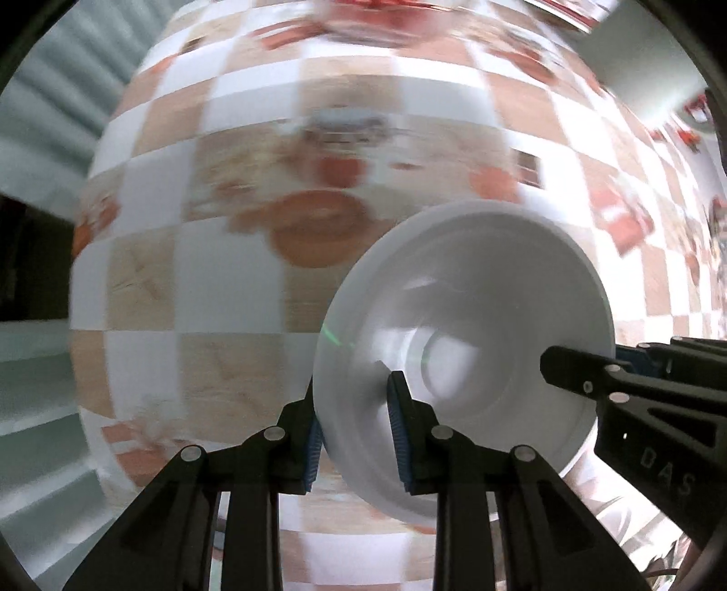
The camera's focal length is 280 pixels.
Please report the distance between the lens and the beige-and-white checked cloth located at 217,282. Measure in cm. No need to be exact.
13 centimetres.
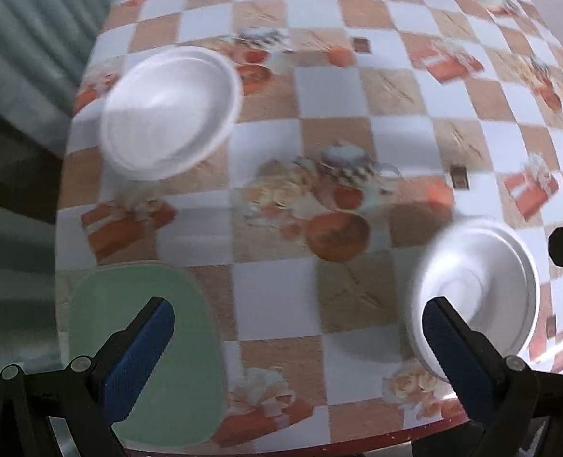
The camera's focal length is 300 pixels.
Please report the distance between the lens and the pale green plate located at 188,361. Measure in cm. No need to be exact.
22 centimetres.
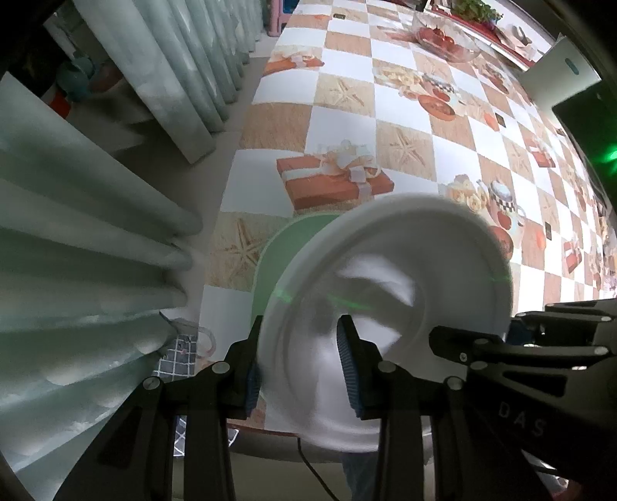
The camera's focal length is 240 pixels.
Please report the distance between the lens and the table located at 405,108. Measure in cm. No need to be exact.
20 centimetres.
